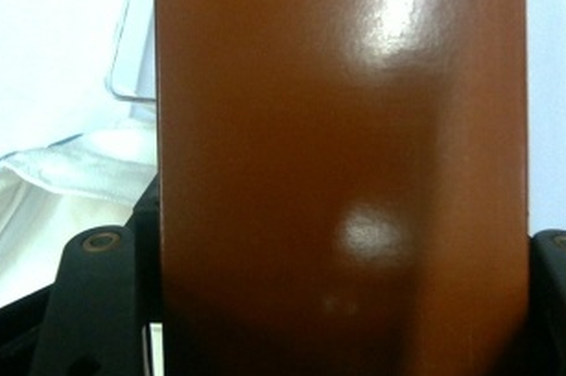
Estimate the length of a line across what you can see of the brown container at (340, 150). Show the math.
Actual span ≈ 6.4 cm
Opposite edges: (161, 158), (526, 158)
Span in pixels = 526 - 161 = 365 px
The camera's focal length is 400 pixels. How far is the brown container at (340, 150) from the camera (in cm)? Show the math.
Distance = focal length × actual span / span in pixels = 400 × 6.4 / 365 = 7.0 cm
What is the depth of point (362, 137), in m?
0.069
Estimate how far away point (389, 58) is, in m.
0.068
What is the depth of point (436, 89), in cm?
6.8
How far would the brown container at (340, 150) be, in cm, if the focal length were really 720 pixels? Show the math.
Distance = focal length × actual span / span in pixels = 720 × 6.4 / 365 = 12.6 cm
